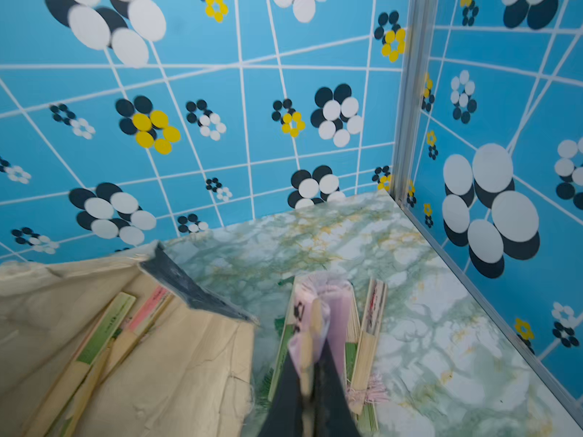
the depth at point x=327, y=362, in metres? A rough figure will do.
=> Depth: 0.08 metres.
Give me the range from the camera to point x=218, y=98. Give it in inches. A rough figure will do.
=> Close to 20 inches.
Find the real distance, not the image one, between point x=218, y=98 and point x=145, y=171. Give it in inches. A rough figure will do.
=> Around 9 inches, point to point.
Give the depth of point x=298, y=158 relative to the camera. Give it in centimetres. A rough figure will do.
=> Point x=298, y=158 sits about 61 centimetres away.
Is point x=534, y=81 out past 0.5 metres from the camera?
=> No.
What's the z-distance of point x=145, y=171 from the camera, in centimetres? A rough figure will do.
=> Somewhere near 56 centimetres.
